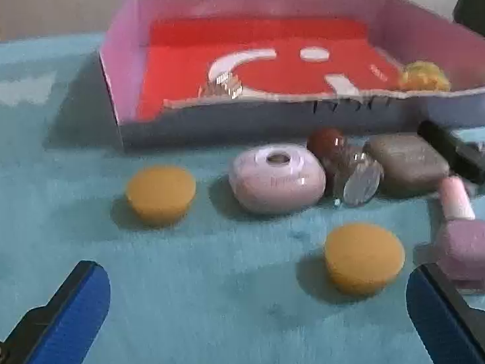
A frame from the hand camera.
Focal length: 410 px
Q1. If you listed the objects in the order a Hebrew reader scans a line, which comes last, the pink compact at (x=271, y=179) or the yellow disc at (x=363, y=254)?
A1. The pink compact.

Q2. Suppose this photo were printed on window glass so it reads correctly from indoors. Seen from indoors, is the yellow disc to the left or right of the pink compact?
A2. Right.

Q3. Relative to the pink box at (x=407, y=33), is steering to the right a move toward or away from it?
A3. Toward.

